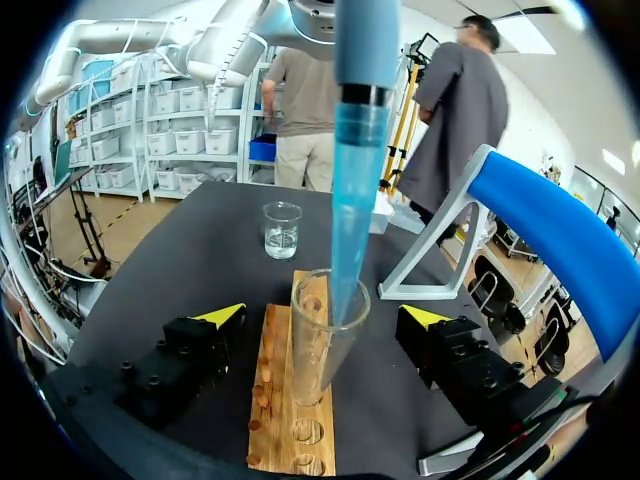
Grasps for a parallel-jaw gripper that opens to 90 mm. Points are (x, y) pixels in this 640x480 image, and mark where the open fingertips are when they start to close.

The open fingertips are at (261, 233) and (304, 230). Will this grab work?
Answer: Yes

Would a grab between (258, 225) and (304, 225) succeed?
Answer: Yes

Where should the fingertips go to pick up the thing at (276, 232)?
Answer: [[256, 224], [305, 227]]

